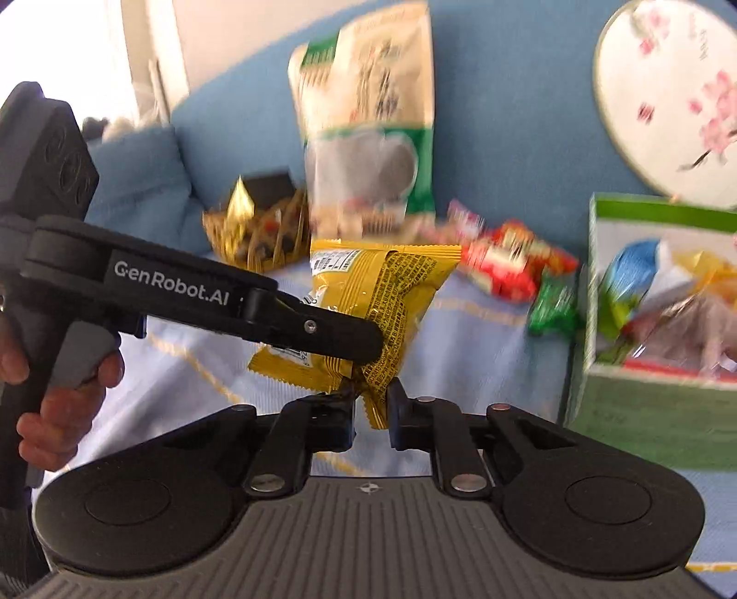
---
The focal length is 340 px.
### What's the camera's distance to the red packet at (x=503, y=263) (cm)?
24.4 cm

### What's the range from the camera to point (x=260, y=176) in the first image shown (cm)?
37.1 cm

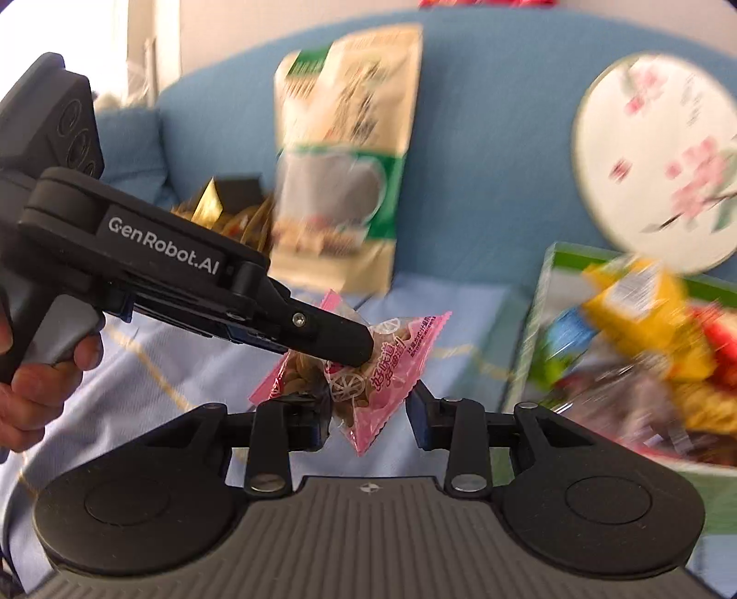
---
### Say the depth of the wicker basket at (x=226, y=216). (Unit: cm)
34.9 cm

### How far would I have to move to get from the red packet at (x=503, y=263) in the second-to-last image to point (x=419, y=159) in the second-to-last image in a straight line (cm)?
13.6 cm

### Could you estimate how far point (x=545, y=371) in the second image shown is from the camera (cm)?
17.2 cm

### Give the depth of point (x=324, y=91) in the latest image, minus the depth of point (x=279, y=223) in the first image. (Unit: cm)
-5.9 cm

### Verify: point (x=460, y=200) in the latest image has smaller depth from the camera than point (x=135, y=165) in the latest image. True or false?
true

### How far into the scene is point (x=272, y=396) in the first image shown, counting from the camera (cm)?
22.9 cm

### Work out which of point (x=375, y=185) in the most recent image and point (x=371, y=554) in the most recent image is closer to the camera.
point (x=371, y=554) in the most recent image

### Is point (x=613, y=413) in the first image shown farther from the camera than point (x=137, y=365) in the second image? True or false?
false

